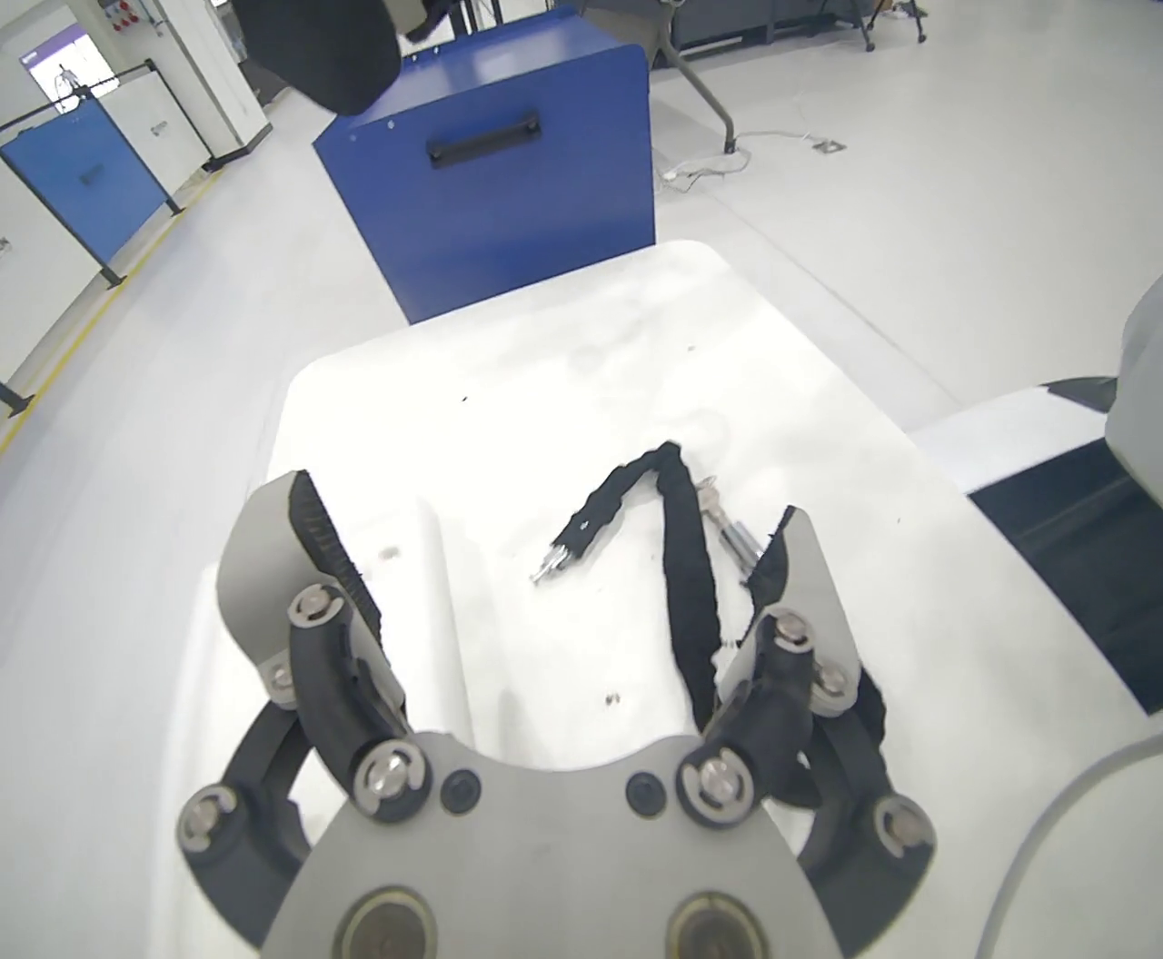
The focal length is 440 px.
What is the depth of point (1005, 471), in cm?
54.9
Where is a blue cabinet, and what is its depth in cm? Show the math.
Location: (501, 180)
Opposite edges: (347, 210), (649, 111)
Apparent size = sqrt((649 - 347)**2 + (210 - 111)**2) = 318 px
Actual size ~ 40.3 cm
Depth = focal length * actual size / apparent size = 440 * 40.3 / 318 = 55.8 cm
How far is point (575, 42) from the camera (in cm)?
54.2
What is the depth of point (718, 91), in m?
2.683
